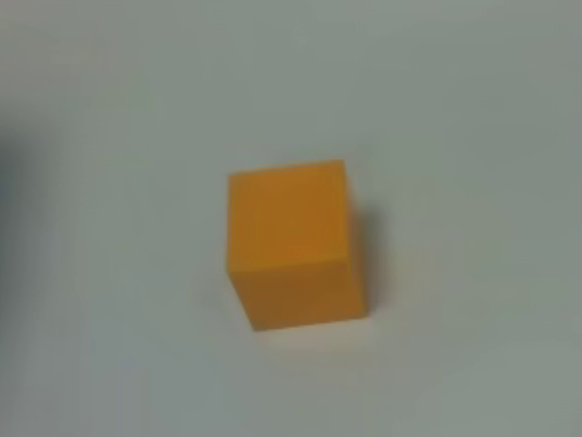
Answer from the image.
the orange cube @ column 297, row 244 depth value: 13 in
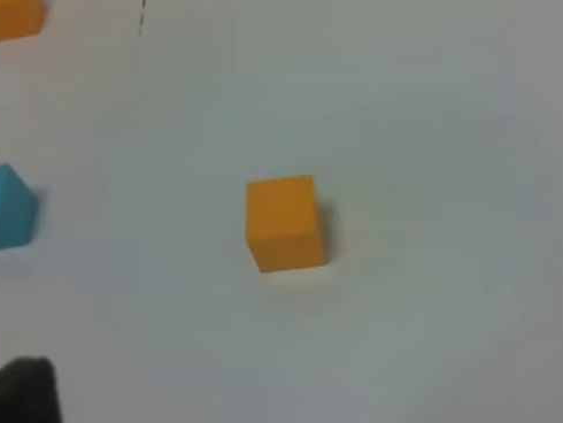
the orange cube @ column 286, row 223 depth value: 13 in
